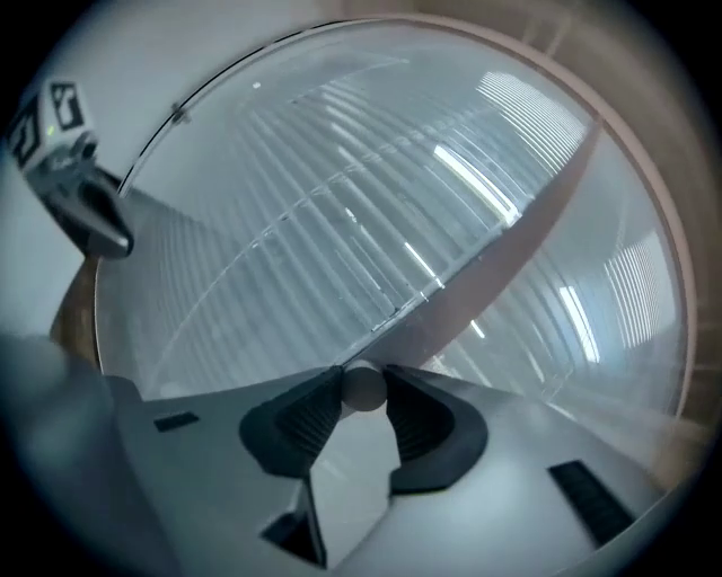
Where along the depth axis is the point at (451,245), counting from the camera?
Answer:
Around 0.143 m.
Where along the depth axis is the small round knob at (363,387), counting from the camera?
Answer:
Around 0.109 m.
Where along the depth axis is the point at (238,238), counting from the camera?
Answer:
Around 0.178 m.
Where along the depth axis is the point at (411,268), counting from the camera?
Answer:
Around 0.145 m.
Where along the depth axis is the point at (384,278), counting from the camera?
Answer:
Around 0.148 m.
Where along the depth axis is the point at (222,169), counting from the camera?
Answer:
Around 0.205 m.
